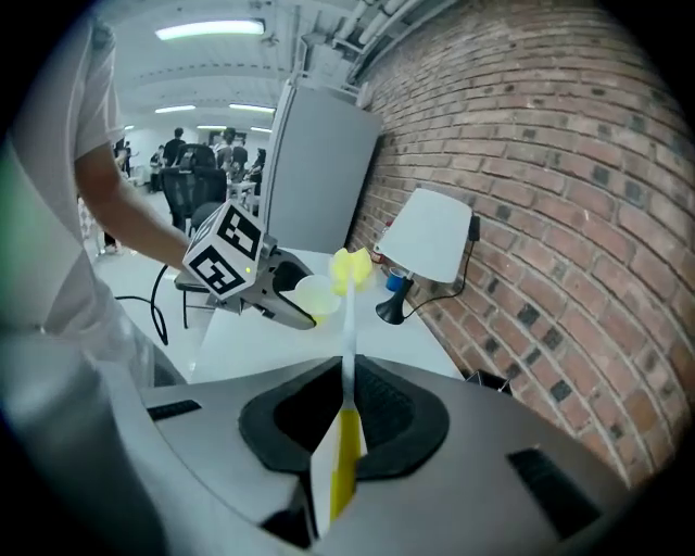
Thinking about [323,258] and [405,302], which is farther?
[323,258]

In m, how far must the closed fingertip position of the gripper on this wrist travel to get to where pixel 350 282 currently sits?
0.086

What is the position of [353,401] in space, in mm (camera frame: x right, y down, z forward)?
(2, 84, 94)

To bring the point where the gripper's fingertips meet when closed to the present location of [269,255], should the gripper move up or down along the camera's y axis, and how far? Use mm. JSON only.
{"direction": "up", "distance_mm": 78}

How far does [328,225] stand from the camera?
0.961m

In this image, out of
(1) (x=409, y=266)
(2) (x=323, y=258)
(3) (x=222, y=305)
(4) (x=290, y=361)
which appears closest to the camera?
(3) (x=222, y=305)

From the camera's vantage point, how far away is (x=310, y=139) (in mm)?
671

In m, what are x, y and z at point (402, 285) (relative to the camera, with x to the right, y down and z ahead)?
(0.148, 0.029, 0.451)

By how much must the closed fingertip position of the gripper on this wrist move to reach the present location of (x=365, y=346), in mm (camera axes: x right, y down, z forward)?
(44, 118, 262)

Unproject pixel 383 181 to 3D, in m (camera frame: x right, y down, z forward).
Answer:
(0.183, -0.504, 0.809)

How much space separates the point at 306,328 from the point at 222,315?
0.238 metres

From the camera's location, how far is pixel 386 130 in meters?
0.796

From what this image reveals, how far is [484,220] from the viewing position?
13.97 inches

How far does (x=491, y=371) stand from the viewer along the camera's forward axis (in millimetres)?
298

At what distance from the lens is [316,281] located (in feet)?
0.804

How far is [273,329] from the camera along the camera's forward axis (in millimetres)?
330

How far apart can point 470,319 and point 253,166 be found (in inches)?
155.16

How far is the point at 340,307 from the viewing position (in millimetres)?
463

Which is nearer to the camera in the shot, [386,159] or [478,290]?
[478,290]

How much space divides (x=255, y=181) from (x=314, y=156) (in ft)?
9.500

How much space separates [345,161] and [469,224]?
2.469ft

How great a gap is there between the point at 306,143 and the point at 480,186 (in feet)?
2.557

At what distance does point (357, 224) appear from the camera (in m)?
1.069

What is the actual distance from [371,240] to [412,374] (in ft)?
2.819

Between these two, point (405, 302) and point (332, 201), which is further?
point (332, 201)

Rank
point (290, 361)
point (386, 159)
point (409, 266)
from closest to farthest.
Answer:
point (290, 361) → point (409, 266) → point (386, 159)

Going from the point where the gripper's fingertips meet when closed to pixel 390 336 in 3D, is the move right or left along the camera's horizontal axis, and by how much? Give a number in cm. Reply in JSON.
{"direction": "right", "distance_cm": 11.6}
